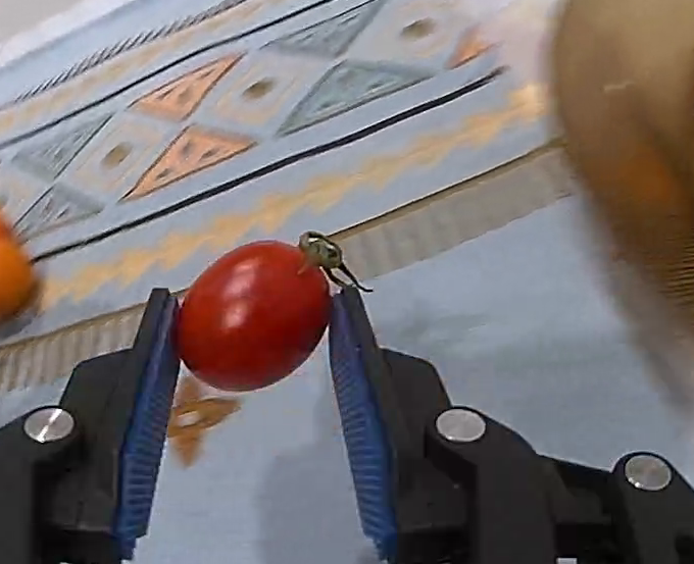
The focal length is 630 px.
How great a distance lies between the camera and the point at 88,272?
1.050ft

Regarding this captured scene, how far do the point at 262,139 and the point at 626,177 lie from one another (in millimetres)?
190

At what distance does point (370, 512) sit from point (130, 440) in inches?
1.33

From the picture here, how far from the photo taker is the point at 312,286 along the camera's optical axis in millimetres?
121

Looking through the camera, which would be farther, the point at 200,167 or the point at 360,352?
the point at 200,167

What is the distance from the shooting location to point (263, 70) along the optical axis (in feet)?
1.202

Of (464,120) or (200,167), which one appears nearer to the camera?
(464,120)

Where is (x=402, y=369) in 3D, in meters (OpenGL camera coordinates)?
(0.009, -0.014, -0.100)

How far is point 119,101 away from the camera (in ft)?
1.311

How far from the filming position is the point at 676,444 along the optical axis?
0.606 ft

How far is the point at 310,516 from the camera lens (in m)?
0.213

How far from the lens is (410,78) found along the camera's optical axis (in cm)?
32.6

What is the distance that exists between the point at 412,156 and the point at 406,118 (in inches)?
1.06

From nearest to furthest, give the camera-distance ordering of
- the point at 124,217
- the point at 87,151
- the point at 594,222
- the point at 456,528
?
the point at 456,528 → the point at 594,222 → the point at 124,217 → the point at 87,151

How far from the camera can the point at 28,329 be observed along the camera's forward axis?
307mm

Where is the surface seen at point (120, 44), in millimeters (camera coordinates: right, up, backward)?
(-182, 190, -460)

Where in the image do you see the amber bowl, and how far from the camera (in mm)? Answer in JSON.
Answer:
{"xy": [638, 9], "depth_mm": 257}

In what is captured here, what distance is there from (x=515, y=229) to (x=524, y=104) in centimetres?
7.5
